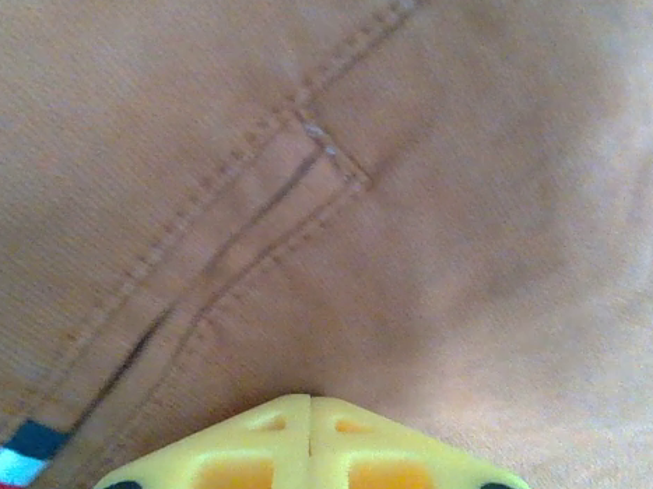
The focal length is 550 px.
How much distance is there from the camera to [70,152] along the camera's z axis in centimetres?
7.6

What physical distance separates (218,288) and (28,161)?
3.4 centimetres

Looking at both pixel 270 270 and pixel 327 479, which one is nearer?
pixel 327 479

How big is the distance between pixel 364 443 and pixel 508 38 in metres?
0.066

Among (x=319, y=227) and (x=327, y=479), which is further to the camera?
(x=319, y=227)

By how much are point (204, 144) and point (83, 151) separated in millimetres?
17

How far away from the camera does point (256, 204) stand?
3.38 inches

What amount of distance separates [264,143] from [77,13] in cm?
3.1

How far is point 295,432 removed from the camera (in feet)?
0.256

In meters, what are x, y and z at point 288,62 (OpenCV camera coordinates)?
(-0.006, -0.027, 0.080)

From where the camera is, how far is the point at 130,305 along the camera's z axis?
8.4 centimetres

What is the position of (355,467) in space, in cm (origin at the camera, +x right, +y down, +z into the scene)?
(0.4, 2.9, 7.2)

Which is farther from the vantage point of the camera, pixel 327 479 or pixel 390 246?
pixel 390 246

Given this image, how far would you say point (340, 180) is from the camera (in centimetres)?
8.8

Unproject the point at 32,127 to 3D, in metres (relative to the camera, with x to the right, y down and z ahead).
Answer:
(-0.041, -0.016, 0.074)

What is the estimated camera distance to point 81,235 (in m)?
0.080

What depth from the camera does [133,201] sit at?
81 millimetres

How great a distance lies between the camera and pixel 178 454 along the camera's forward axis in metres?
0.071

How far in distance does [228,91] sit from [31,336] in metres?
0.047

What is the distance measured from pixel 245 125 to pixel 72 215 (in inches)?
1.13

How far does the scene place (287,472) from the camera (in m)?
0.068
